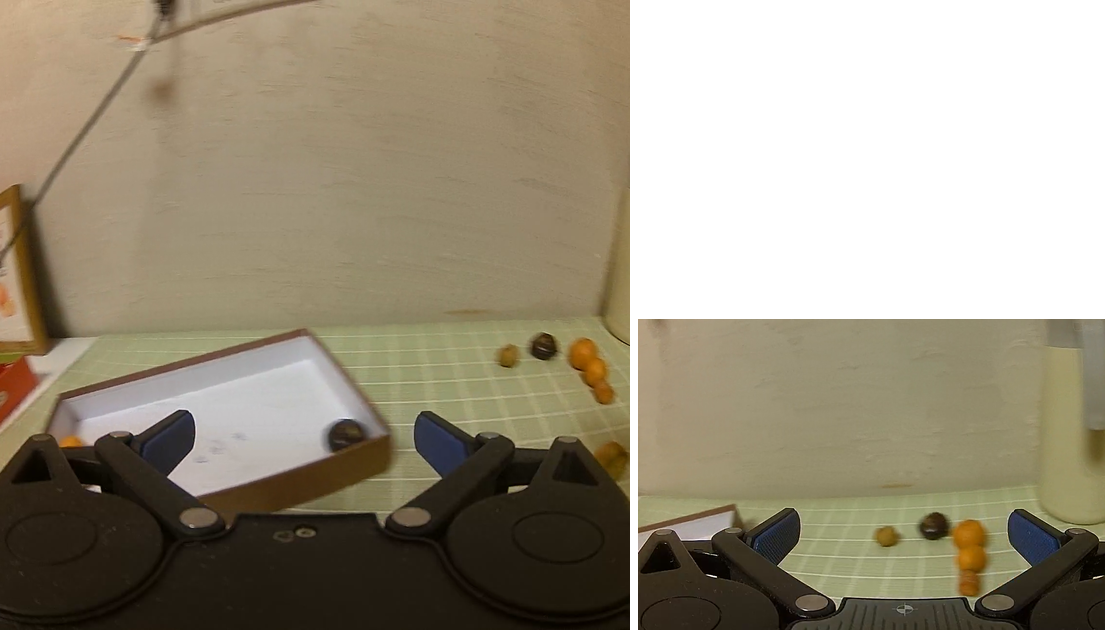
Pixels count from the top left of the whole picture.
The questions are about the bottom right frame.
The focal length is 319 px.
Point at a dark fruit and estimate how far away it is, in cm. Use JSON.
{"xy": [933, 524], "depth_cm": 37.4}
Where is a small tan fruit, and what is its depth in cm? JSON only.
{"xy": [886, 536], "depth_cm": 37.0}
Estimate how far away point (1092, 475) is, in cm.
30.8
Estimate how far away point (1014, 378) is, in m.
0.425
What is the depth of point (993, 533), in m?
0.365
